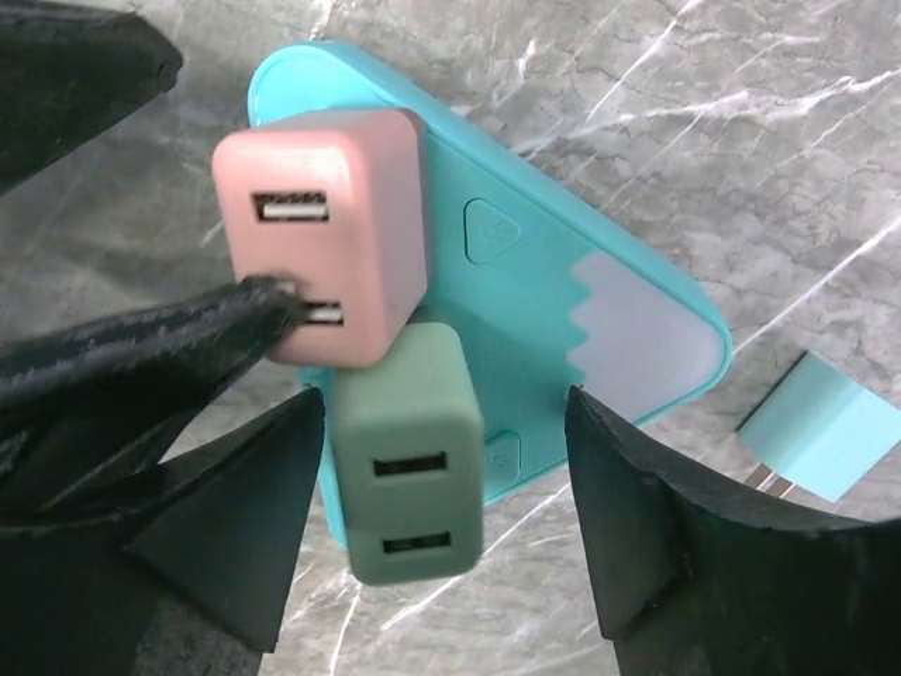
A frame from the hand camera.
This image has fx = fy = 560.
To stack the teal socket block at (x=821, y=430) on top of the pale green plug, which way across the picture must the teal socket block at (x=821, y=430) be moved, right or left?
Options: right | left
left
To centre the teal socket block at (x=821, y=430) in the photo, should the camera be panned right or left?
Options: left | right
right
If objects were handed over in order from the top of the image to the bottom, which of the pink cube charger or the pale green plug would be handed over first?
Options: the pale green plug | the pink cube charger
the pink cube charger
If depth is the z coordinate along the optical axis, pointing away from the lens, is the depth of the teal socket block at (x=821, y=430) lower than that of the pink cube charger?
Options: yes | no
no
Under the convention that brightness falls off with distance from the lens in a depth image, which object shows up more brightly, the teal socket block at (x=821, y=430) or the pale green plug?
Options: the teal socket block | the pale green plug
the pale green plug
